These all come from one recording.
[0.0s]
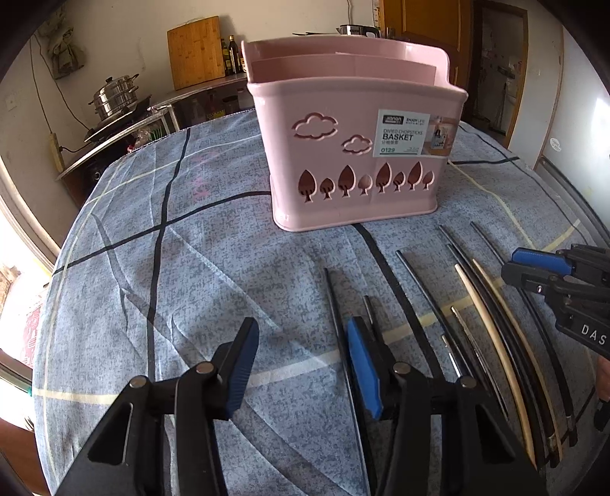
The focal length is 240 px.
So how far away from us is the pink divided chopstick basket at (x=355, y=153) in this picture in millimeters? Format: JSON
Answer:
{"answer_mm": 136}
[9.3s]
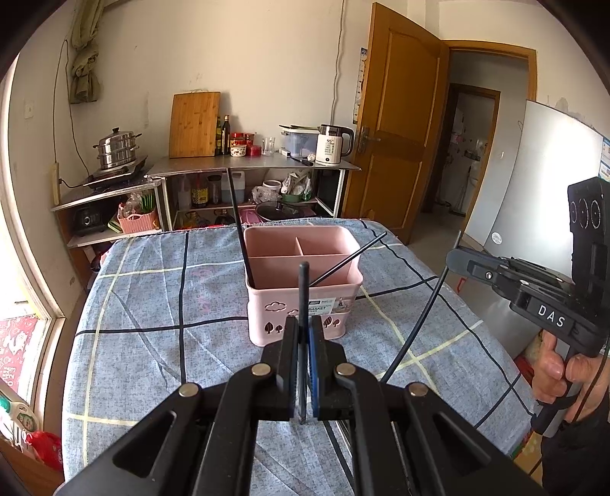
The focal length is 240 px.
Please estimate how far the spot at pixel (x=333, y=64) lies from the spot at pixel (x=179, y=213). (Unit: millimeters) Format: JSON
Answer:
{"answer_mm": 1524}
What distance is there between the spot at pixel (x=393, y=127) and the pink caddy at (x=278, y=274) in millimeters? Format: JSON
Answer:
{"answer_mm": 1530}
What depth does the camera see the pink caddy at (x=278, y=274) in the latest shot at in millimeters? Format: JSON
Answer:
{"answer_mm": 308}
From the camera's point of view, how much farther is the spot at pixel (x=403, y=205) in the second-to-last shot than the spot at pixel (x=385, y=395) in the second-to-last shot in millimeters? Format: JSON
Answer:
{"answer_mm": 110}
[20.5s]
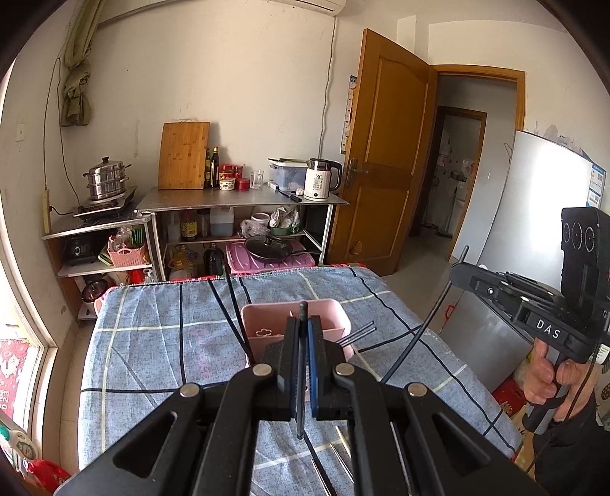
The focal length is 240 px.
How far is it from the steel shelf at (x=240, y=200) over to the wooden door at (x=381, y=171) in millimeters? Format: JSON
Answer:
{"answer_mm": 989}
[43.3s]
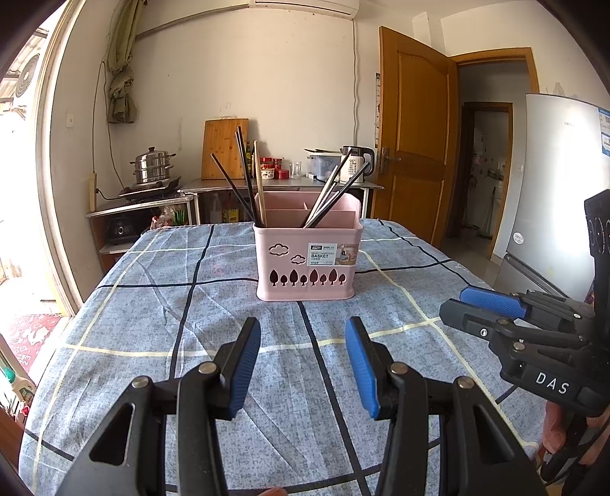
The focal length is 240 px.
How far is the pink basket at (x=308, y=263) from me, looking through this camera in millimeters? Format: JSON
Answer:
{"answer_mm": 320}
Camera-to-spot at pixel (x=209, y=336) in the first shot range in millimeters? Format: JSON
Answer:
{"answer_mm": 127}
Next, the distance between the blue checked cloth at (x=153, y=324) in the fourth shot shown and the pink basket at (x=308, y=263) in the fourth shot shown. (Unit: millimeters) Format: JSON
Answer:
{"answer_mm": 231}
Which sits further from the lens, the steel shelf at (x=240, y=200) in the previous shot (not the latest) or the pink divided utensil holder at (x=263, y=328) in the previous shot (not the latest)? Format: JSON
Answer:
{"answer": "steel shelf"}
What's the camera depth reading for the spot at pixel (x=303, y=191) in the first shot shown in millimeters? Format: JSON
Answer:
{"answer_mm": 157}
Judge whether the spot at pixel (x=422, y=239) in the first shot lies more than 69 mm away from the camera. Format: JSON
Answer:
{"answer": true}
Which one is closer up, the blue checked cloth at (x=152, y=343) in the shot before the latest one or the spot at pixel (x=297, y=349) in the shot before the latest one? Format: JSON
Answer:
{"answer": "spot at pixel (x=297, y=349) in the shot before the latest one"}
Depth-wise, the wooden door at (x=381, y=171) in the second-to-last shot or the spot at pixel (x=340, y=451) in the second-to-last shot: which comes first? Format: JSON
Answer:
{"answer": "spot at pixel (x=340, y=451) in the second-to-last shot"}
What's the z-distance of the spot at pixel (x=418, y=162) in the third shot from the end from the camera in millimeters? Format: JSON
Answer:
{"answer_mm": 1567}
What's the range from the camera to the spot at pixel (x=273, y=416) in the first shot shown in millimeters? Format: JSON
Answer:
{"answer_mm": 100}
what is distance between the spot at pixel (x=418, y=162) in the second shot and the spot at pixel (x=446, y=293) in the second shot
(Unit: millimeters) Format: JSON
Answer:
{"answer_mm": 1530}
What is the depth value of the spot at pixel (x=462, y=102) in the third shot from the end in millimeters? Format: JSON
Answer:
{"answer_mm": 2155}
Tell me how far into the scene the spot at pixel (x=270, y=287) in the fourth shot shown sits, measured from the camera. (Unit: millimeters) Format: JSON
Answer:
{"answer_mm": 335}
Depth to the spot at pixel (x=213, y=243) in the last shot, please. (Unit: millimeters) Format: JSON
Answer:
{"answer_mm": 511}
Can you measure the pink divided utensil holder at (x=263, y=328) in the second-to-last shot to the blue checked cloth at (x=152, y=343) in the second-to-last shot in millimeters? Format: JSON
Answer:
{"answer_mm": 246}
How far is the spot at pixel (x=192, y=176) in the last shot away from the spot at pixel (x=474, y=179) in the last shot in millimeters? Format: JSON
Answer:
{"answer_mm": 3682}
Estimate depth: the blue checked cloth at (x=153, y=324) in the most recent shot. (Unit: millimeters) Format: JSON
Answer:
{"answer_mm": 262}
